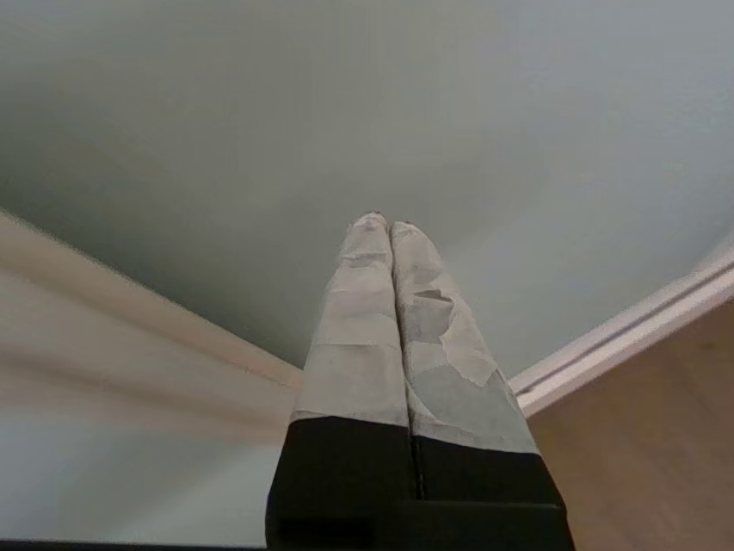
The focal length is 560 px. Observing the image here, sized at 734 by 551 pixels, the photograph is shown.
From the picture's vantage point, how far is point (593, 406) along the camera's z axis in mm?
919

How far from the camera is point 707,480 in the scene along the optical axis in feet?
2.812

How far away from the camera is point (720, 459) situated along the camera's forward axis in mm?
865

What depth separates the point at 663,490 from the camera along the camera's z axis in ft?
2.823

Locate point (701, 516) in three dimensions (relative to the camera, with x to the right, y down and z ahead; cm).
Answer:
(49.3, 35.5, 84.0)

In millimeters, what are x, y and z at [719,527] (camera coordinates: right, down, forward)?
(514, 368, 832)

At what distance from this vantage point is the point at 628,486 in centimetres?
86.9

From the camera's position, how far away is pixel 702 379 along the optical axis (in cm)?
91.3

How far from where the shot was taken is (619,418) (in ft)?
2.977

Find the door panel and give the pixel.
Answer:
(297,83)

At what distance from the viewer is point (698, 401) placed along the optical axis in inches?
35.45

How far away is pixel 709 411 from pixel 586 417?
0.606ft
